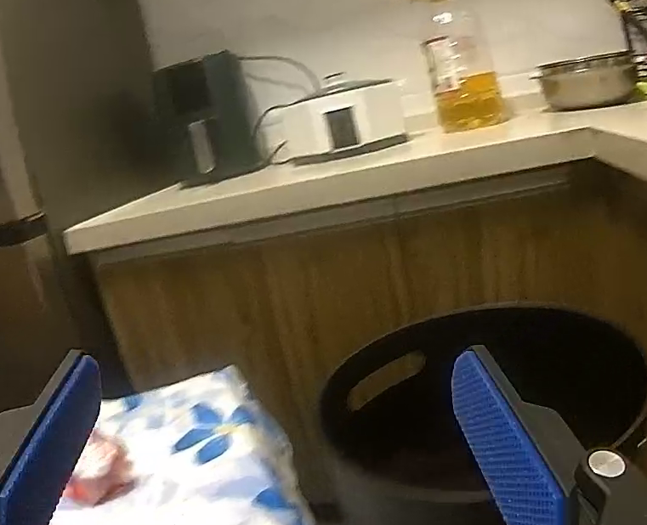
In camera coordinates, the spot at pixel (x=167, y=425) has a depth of 49.9 cm.
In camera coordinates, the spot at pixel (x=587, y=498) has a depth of 7.3 cm.
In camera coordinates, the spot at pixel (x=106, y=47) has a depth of 115.2 cm.
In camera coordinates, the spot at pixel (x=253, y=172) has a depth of 117.3 cm.
